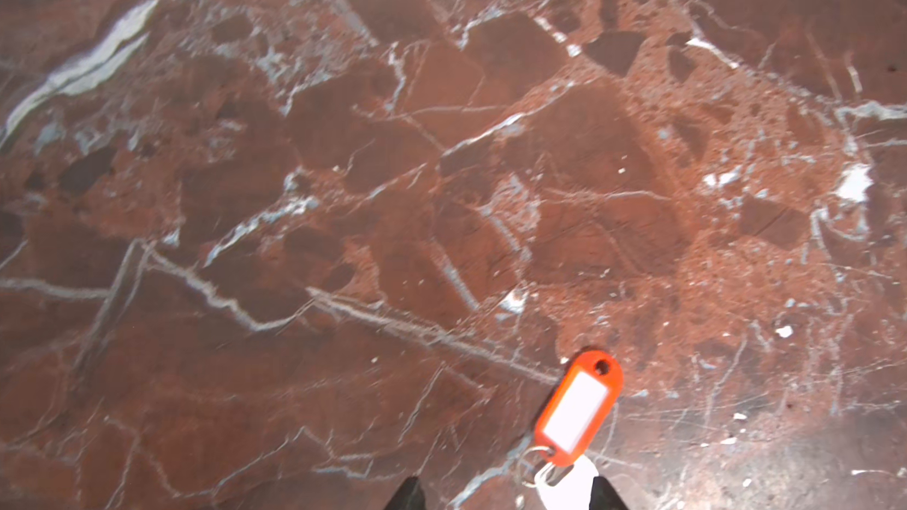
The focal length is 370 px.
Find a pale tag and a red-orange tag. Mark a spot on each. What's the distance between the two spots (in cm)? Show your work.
Pale tag: at (564, 498), depth ≈ 15.6 cm
Red-orange tag: at (575, 414), depth ≈ 15.3 cm
Offset in the image plane ≈ 3.4 cm
Depth offset = 15.6 - 15.3 = 0.3 cm
Straight-line distance = √(offset in the image plane² + depth offset²) = √(3.4² + 0.3²) = 3.4 cm
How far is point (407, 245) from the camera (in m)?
0.168
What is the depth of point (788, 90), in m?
0.183
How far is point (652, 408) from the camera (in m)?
0.162
